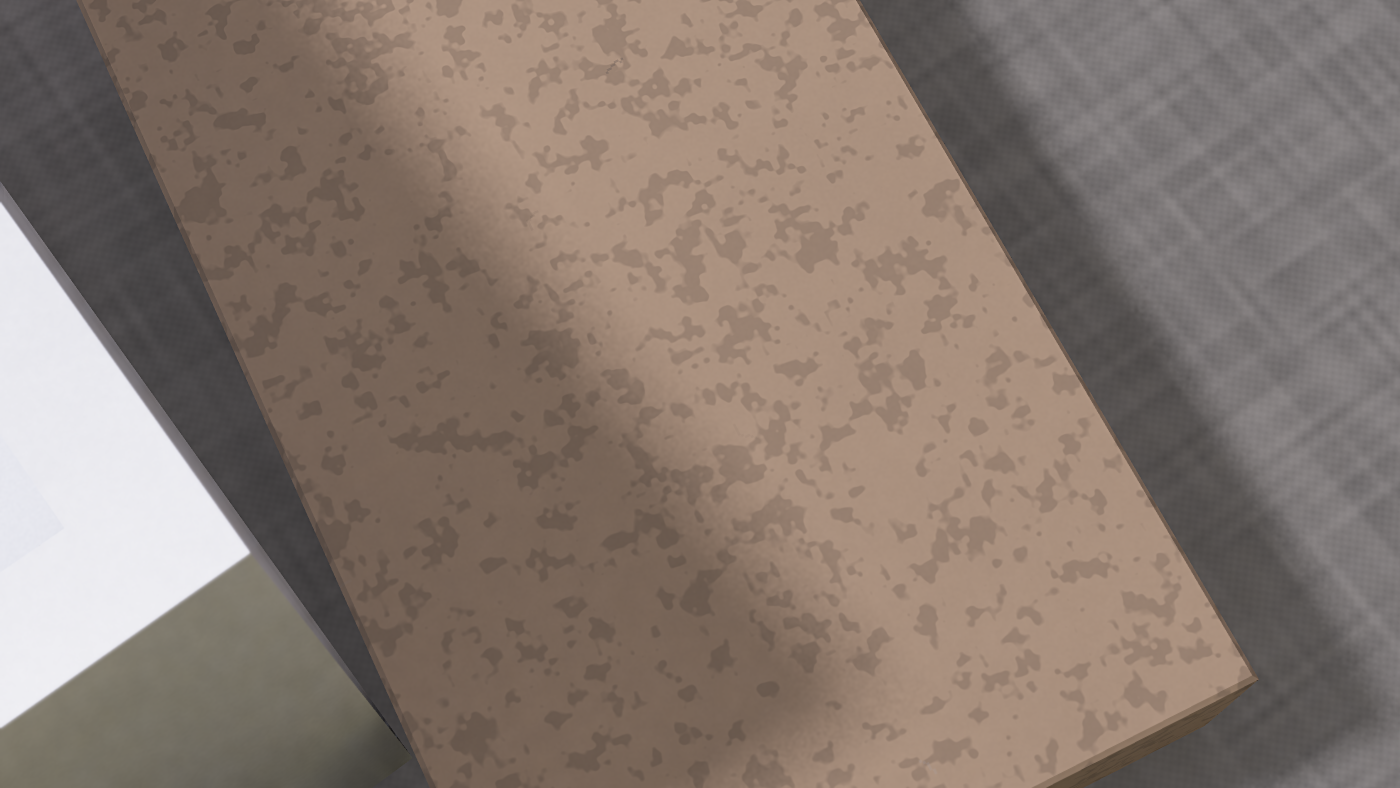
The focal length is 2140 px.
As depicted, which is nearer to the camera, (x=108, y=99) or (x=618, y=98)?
(x=618, y=98)

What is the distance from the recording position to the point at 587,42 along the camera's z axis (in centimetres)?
32.6

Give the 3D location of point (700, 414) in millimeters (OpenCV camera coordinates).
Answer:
(0, 3, 306)

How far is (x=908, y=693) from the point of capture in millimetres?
292

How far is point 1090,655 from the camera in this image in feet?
0.96

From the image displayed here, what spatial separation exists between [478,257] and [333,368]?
27 mm

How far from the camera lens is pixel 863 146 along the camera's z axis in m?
0.32

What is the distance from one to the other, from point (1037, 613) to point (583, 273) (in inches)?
3.21

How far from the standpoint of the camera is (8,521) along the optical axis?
336 millimetres

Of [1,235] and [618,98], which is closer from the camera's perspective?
[1,235]

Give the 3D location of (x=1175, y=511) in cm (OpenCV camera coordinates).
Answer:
(7.5, 1.9, 33.8)

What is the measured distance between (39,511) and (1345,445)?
0.679 ft

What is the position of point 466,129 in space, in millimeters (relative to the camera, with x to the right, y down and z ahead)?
(-35, -40, 321)

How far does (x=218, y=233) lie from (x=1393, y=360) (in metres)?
0.19

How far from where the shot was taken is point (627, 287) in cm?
31.2

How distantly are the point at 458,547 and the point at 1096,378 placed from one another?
4.35 inches

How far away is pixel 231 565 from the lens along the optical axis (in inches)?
8.37

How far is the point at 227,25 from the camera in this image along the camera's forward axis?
0.33 m

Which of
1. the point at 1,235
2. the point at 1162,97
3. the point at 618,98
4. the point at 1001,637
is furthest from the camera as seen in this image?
the point at 1162,97

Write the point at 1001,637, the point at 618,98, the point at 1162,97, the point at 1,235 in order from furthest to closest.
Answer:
1. the point at 1162,97
2. the point at 618,98
3. the point at 1001,637
4. the point at 1,235

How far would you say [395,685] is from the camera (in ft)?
0.96

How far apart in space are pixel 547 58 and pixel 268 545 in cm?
8.8
